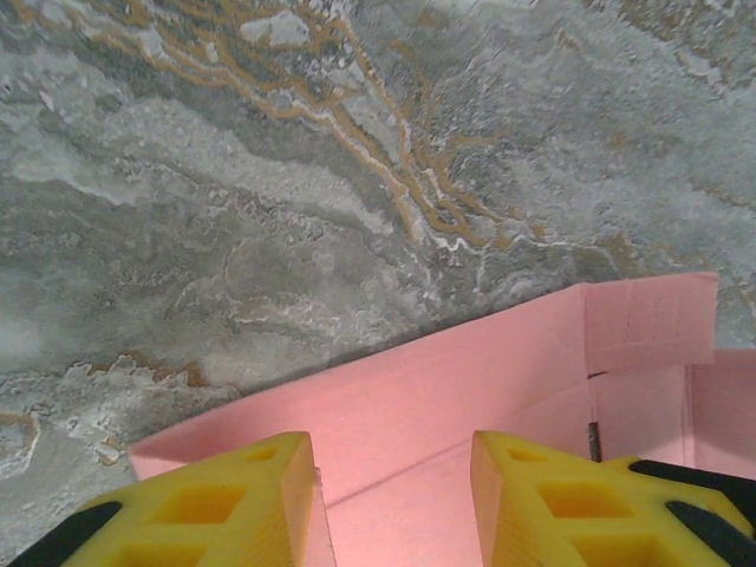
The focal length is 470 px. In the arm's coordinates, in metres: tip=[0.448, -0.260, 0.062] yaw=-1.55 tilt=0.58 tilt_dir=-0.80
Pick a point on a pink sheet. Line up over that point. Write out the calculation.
Pink sheet: at (392, 418)
Spot straight below the gripper: (329, 402)
Gap right in the image: about 0.020 m
Gap up in the image: about -0.007 m
Image right, in the arm's axes = (cos(yaw), sin(yaw)) = (cos(-1.55), sin(-1.55)) = (0.021, -1.000)
Image up, in the arm's axes = (-sin(yaw), cos(yaw)) = (1.000, 0.021)
Move = gap right * image right + gap up * image up = 0.020 * (0.021, -1.000) + (-0.007) * (1.000, 0.021) = (-0.007, -0.020) m
Goal = tip + move = (0.448, -0.260) + (-0.007, -0.020) = (0.441, -0.280) m
Length of the move = sqrt((-0.007)^2 + (-0.020)^2) = 0.021 m
Lined up already (within 0.02 m)? 0.021 >= 0.02, so no
